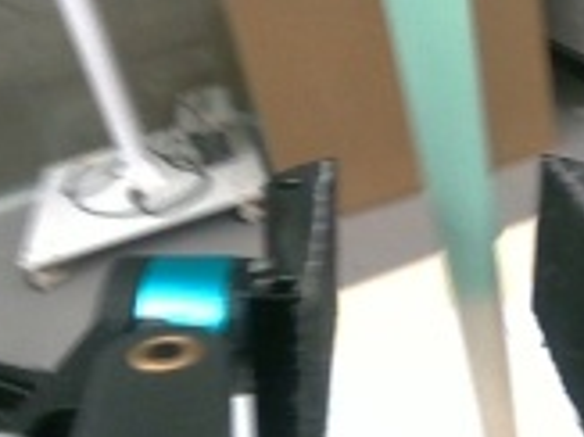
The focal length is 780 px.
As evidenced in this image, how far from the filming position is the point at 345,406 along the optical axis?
0.50 m

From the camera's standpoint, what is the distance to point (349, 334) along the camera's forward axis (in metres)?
0.56

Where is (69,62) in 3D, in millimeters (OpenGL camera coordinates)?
(-660, 469, -2378)

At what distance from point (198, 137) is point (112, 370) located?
2338mm

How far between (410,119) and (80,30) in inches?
34.04

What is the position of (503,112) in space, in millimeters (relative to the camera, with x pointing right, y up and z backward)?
(534, 266, -1916)

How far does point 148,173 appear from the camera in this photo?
224.1 centimetres

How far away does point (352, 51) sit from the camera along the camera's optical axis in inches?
70.98

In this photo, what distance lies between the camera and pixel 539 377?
474 millimetres

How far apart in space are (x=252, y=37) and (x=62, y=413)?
1.77m

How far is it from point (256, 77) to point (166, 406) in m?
1.81

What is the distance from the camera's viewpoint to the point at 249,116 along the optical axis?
240.0 cm

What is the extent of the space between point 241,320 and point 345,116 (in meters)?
1.82

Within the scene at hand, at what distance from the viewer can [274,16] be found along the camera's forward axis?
176.3 centimetres

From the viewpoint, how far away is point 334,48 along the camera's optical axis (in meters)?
1.80

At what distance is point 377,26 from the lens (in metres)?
1.77

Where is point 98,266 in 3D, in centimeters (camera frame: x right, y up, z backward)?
(-49.3, -12.3, -205.4)
